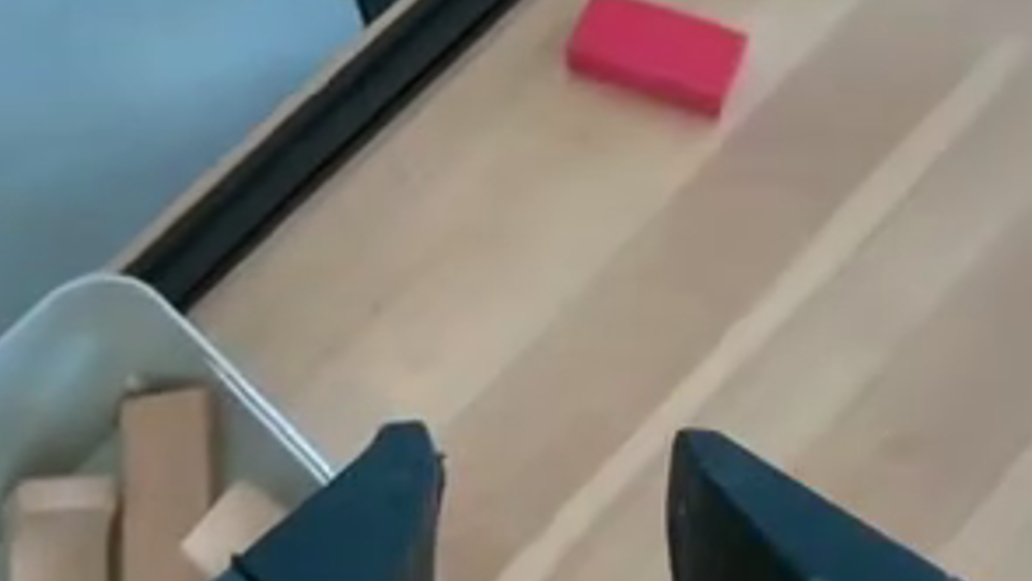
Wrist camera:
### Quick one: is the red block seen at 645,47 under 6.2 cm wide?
yes

